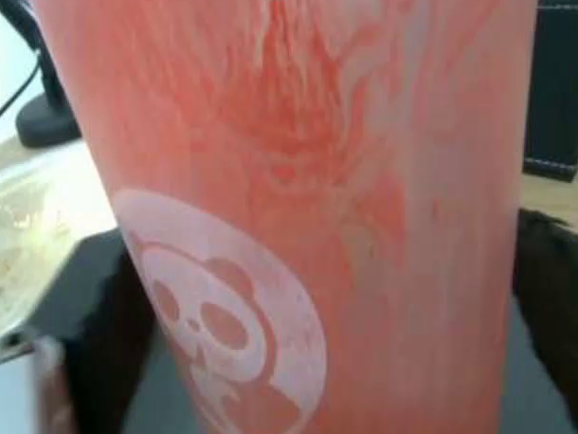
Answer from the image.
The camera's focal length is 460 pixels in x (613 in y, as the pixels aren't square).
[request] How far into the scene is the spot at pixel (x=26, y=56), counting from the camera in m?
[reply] Approximately 0.853 m
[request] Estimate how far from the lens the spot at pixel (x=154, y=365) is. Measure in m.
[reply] Approximately 0.256 m
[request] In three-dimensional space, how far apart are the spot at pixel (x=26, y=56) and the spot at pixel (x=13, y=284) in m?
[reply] Approximately 0.700 m
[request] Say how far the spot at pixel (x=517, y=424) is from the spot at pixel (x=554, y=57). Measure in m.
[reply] Approximately 0.184 m
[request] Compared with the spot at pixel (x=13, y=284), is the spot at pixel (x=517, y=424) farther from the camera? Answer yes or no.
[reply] No
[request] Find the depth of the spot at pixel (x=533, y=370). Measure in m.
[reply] Approximately 0.205 m
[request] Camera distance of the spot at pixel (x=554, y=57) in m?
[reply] Approximately 0.286 m
